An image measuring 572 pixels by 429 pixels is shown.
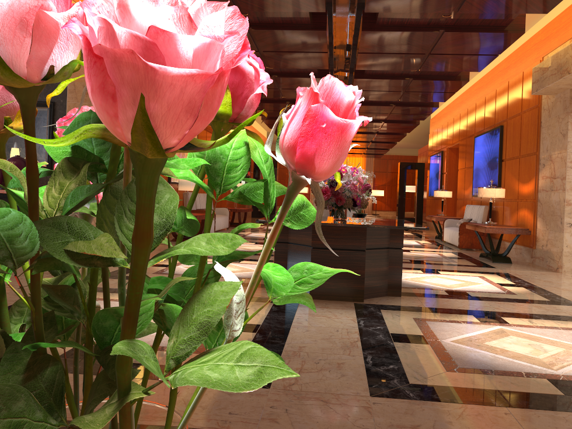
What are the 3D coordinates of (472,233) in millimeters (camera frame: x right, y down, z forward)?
(3837, 382, 10660)

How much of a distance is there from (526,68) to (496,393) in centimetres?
814

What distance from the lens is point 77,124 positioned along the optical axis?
1.01ft

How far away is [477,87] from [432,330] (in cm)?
1010

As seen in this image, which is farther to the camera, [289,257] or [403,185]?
[403,185]

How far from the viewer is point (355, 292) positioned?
4.94 metres

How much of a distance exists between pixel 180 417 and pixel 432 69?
9337 millimetres

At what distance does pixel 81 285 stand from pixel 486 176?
39.0ft

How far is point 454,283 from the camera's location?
6.28 meters

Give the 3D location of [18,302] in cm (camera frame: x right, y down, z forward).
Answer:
(-22, 7, 42)

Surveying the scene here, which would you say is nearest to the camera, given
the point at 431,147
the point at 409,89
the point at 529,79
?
the point at 529,79

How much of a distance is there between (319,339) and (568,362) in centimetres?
159

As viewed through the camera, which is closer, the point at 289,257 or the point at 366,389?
the point at 366,389

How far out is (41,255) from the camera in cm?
25

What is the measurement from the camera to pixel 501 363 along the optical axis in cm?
324

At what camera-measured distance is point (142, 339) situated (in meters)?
3.44

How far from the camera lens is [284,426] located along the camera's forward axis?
88.5 inches

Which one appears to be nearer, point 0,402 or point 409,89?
point 0,402

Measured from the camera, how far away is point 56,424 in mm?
260

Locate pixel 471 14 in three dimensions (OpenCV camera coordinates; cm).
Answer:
(235, -254, 646)

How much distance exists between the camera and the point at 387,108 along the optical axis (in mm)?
12950

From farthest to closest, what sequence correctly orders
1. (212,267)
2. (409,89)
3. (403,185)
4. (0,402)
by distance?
1. (403,185)
2. (409,89)
3. (212,267)
4. (0,402)

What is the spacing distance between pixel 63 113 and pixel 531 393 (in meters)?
9.34
